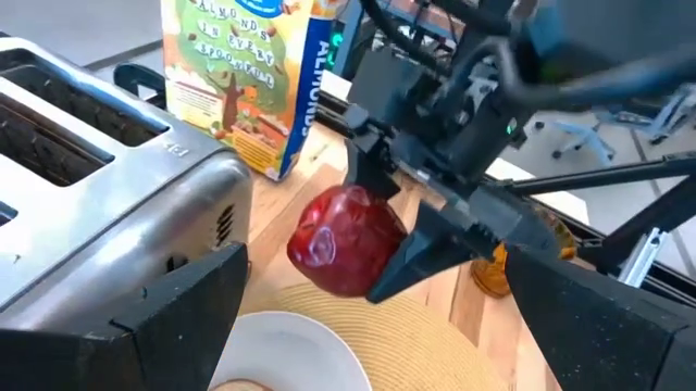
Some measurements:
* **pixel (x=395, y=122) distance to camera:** 185 millimeters
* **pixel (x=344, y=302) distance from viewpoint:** 403 millimeters
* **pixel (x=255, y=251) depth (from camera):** 415 millimeters
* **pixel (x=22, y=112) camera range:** 219 millimeters
